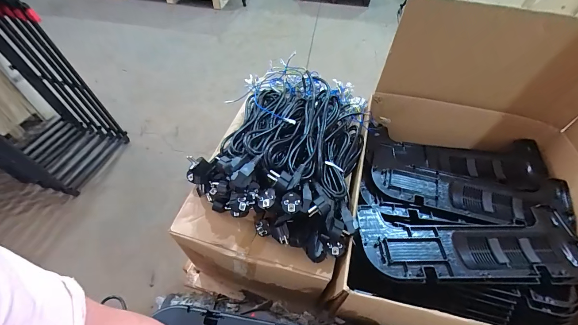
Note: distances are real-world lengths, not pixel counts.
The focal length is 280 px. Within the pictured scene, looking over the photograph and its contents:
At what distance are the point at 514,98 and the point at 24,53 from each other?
2369mm

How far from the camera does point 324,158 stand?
61.2 centimetres

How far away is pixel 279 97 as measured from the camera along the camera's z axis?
0.666 metres

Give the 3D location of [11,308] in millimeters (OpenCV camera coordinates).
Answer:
(-218, 115, 217)

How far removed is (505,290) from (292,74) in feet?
2.168

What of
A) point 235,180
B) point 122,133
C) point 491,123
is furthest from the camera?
point 122,133

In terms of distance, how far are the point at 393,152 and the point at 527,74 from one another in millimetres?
365

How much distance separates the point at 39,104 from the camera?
195.4 centimetres

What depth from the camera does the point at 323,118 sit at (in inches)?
24.07

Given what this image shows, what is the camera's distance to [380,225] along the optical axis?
2.133 feet

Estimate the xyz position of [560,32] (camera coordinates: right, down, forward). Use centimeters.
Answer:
(59.4, -28.3, 60.4)

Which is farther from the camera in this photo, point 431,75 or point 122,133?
point 122,133

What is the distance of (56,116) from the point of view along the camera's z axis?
6.620ft

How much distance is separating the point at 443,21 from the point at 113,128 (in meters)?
2.038

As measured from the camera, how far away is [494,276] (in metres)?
0.559

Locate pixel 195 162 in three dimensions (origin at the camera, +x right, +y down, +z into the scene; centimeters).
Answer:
(-18.4, 0.0, 54.3)

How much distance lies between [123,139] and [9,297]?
196.5 centimetres

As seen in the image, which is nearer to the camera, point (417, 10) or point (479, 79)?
point (417, 10)

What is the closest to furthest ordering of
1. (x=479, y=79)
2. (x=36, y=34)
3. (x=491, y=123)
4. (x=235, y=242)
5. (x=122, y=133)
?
1. (x=235, y=242)
2. (x=479, y=79)
3. (x=491, y=123)
4. (x=36, y=34)
5. (x=122, y=133)

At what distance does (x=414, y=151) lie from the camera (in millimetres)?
808

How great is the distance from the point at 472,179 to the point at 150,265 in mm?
1492

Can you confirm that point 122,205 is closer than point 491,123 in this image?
No

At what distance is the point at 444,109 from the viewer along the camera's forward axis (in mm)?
803
